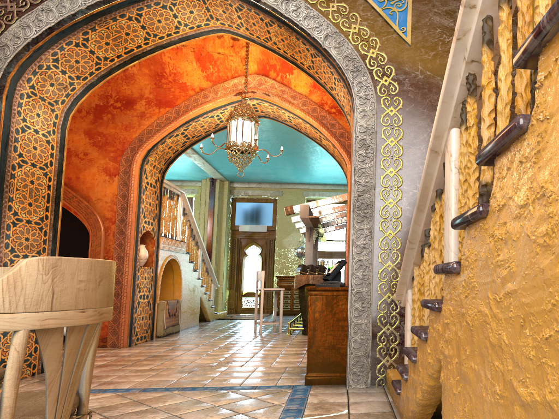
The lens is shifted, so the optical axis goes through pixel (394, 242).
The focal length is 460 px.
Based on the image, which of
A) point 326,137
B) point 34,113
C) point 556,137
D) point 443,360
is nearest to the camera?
point 556,137

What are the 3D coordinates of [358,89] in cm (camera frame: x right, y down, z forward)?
(-39, -167, 506)

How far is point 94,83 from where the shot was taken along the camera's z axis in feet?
19.3

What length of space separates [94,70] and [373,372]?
5003mm

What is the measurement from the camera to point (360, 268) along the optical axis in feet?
16.1

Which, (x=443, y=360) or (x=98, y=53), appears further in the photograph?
(x=98, y=53)

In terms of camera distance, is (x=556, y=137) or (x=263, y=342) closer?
(x=556, y=137)

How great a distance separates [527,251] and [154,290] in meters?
8.93

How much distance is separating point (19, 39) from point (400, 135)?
13.2 ft

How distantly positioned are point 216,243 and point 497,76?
12011mm

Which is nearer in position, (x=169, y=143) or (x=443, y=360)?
(x=443, y=360)

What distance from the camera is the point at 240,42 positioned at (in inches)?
306

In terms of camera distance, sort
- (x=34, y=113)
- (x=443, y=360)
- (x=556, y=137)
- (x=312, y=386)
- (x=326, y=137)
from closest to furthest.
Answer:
(x=556, y=137) < (x=443, y=360) < (x=312, y=386) < (x=34, y=113) < (x=326, y=137)

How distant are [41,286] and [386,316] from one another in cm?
381

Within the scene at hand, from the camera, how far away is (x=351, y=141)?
5.86m

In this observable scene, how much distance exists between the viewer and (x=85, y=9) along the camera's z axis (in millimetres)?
4913

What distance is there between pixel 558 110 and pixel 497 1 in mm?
1068

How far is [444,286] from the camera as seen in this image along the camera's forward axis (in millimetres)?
2289

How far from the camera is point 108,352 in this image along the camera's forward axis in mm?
7134

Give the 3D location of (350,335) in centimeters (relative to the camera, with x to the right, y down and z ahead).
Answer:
(-41, 96, 484)

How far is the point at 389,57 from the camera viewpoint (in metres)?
5.23

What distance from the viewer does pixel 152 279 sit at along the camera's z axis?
866 cm

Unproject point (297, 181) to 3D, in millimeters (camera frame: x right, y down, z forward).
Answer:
(-3209, -2048, 15637)
